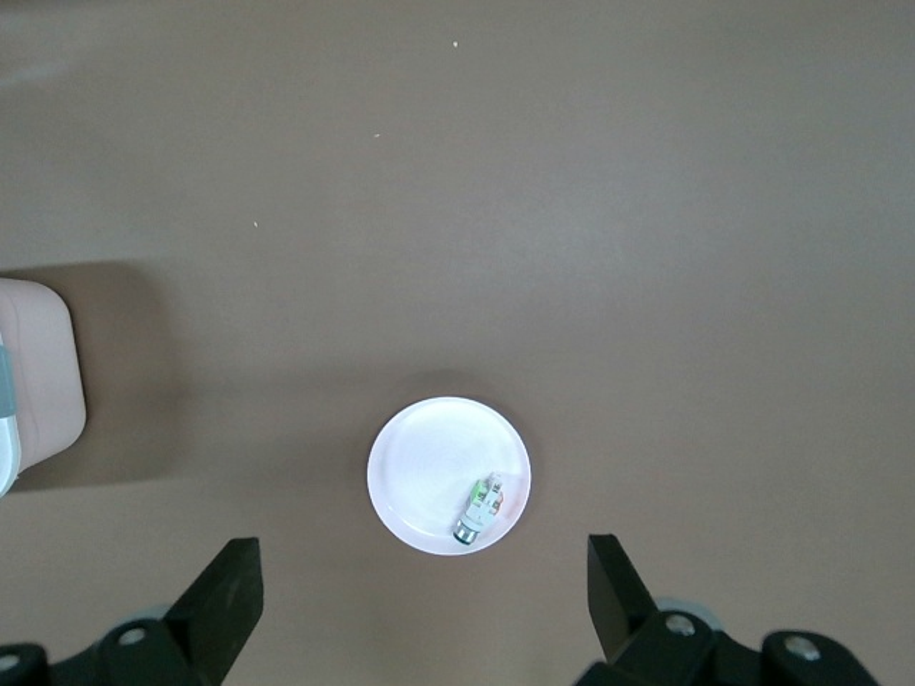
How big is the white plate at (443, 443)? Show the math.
Physical size ≈ 18.3 cm
Edges: (368, 476), (529, 476)
Size in pixels = 529 - 368 = 161 px
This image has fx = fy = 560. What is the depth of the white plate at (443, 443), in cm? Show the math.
Depth = focal length · physical size / size in pixels = 560 · 18.3 / 161 = 63.7 cm
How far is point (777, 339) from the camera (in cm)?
61.6
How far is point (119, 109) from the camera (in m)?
0.604
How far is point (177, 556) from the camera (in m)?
0.657
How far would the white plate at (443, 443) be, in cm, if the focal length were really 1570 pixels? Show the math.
Depth = focal length · physical size / size in pixels = 1570 · 18.3 / 161 = 178.5 cm
